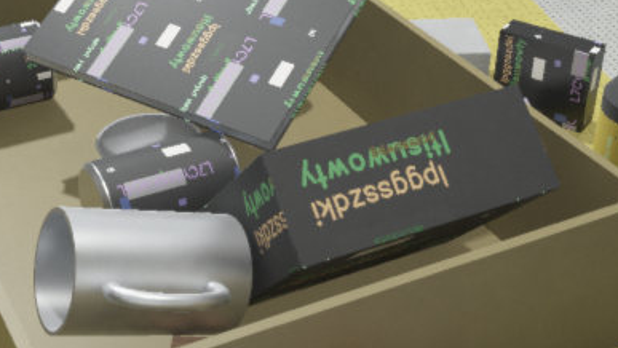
Of the mug near (136, 267) and the box near (551, 71), the one in front from the camera's view is the mug.
Seen from the camera, the spot at pixel (50, 152) lies at a depth of 96.9 centimetres.
The estimated depth of the spot at pixel (125, 286) from the camera is 66.7 centimetres.
The estimated depth of the spot at pixel (328, 206) from the camera is 68.3 centimetres.
Given the spot at pixel (262, 201) and the spot at pixel (123, 48), the farther one from the lens is the spot at pixel (123, 48).
The depth at the spot at pixel (98, 43) is 91.1 centimetres.
